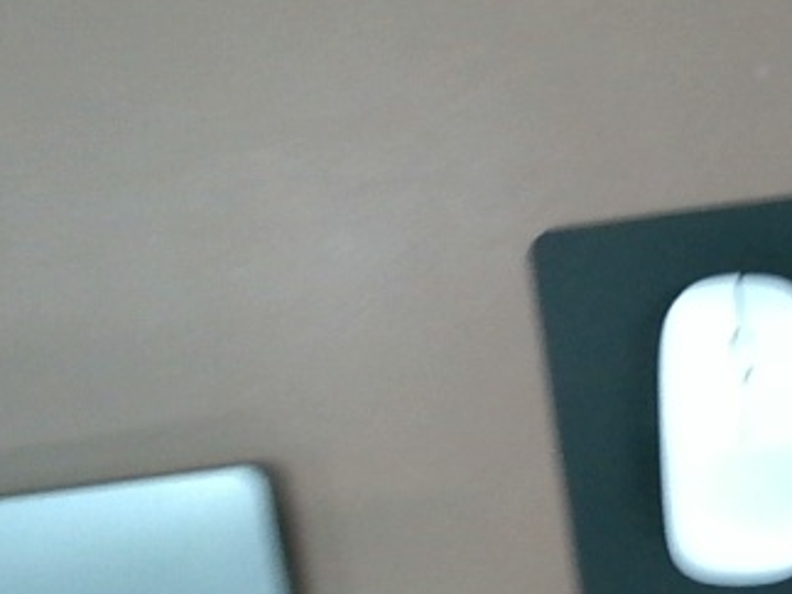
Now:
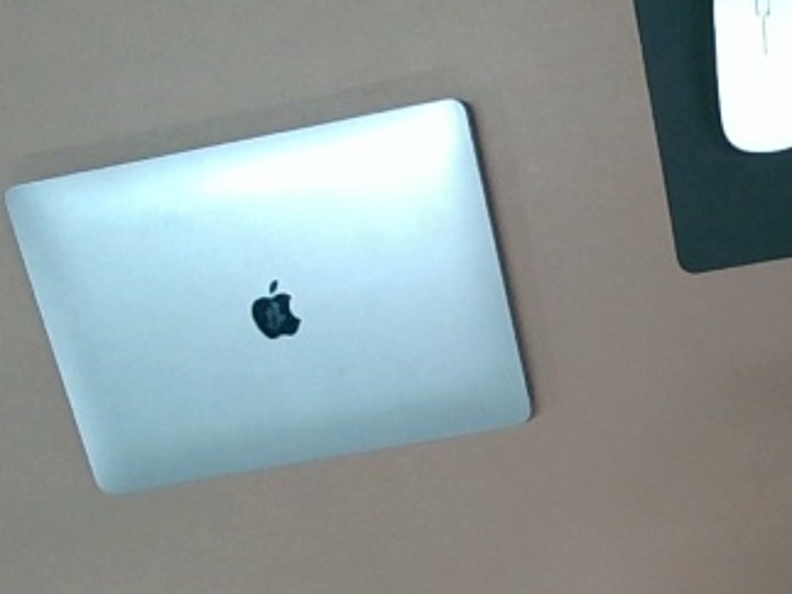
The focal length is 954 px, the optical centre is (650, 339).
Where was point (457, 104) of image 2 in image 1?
[254, 472]
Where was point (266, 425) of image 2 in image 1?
out of view
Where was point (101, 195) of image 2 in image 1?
out of view
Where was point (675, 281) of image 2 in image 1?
out of view
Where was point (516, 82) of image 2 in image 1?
[350, 440]
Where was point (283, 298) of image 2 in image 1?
out of view
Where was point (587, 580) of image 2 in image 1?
out of view
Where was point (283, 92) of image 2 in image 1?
out of view
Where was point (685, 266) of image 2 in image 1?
out of view
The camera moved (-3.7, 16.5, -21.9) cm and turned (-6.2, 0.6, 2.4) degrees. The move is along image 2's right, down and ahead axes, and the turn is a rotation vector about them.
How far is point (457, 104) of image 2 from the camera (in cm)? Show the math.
In image 1: (254, 472)
Lens distortion: small
Without the rotation = (254, 472) rotated by (6.2, -0.6, -2.4) degrees = (250, 385)
Disparity in y = 385 − 104 = 281 px
Pixels from centre = 385 − 339 = 46 px
Depth = (focal length × move down − pixels from centre × move ahead) / disparity = (954 × 16.5 − 46 × (-21.9)) / 281 = (15741 − (-1007.4)) / 281 = 16748.4 / 281 = 59.6 cm
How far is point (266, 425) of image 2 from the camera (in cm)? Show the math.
In image 1: out of view, so can't triangulate
Depth by eye ≈ 63.9 cm
